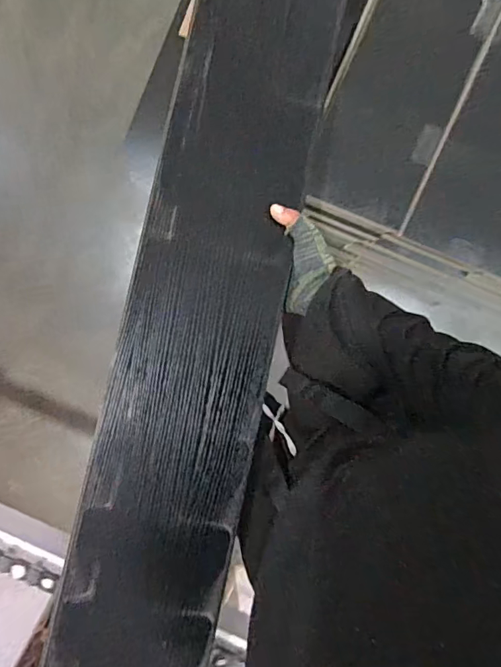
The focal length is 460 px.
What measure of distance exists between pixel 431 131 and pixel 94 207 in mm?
1041

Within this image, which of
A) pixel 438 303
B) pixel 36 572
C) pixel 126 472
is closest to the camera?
pixel 126 472

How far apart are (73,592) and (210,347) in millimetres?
332

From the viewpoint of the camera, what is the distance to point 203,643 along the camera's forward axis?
0.592 meters

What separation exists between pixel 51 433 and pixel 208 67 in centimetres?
134.0

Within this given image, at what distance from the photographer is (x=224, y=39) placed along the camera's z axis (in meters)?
0.584

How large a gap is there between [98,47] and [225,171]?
1.082 metres

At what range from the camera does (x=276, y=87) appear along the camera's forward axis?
612 millimetres

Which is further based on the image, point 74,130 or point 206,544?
point 74,130

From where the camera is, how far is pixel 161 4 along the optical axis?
129.2cm

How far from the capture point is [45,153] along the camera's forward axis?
4.567 ft

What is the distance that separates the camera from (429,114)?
2.545 feet

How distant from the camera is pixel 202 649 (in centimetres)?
59.3

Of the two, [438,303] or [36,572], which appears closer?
[36,572]

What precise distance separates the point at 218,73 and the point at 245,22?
0.082 metres

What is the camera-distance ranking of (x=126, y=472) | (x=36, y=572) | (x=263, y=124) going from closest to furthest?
(x=126, y=472) → (x=263, y=124) → (x=36, y=572)

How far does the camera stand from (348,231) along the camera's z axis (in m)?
0.927

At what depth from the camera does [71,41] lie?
1.328m

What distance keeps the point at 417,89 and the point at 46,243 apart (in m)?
1.175

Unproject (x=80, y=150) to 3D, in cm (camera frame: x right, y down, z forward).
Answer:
(-54.7, -58.8, 139.9)

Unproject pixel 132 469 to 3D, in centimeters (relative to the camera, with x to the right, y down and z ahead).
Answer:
(-14.5, 16.4, 55.8)

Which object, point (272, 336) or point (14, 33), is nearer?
point (272, 336)

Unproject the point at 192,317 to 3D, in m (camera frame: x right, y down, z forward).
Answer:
(-0.075, -0.021, 0.577)
